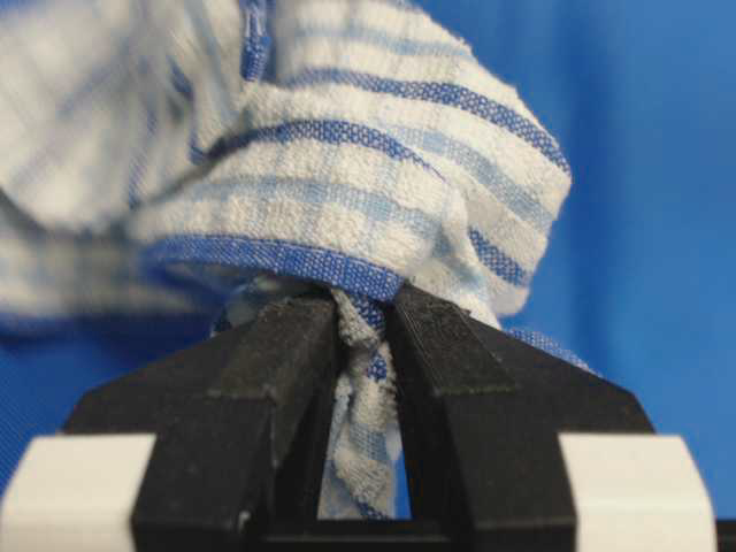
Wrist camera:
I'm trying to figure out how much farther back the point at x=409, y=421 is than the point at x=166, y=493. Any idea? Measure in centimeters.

5.3 centimetres

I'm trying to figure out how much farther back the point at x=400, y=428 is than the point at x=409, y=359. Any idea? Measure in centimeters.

2.3 centimetres

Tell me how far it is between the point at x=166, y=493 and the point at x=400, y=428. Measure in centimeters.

7.1 centimetres

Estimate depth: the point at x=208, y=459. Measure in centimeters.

7.9 centimetres

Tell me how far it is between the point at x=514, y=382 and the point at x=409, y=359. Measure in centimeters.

2.4 centimetres

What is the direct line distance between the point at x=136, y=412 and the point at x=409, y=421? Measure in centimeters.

5.2 centimetres

